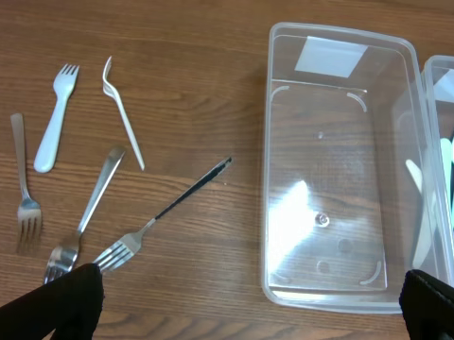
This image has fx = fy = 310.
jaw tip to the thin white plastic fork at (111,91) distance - 0.397 metres
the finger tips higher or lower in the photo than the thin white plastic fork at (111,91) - lower
